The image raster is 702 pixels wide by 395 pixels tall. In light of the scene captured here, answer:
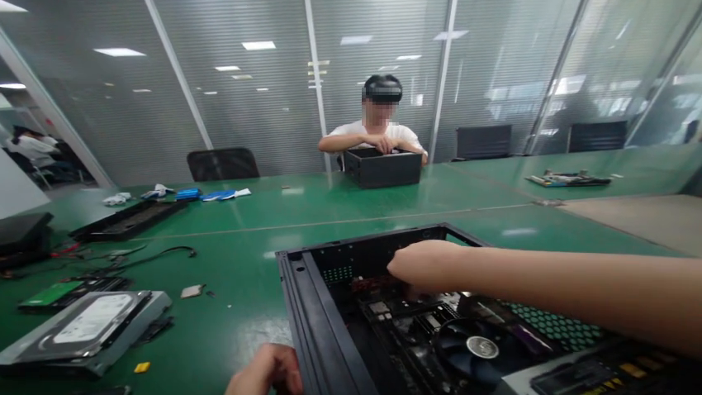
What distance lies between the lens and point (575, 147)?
2.467m

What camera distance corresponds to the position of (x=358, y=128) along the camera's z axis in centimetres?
156.6

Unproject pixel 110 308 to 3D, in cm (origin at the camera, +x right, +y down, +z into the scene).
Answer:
(-38.5, 23.2, 35.8)

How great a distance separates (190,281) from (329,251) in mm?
368

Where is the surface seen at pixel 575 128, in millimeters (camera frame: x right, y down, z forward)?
(1815, -712, 2350)

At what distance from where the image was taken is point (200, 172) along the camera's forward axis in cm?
221.2

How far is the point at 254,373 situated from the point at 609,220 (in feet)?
3.602

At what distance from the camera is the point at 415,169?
1.189 m

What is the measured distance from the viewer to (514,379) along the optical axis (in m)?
0.155

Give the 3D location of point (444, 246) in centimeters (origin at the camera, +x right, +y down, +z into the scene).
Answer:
(10.2, 7.1, 27.9)

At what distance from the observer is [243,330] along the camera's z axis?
1.219ft

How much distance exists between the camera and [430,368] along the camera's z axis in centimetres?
27.1

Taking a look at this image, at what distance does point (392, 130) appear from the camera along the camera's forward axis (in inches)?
62.16

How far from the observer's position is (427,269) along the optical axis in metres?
0.266
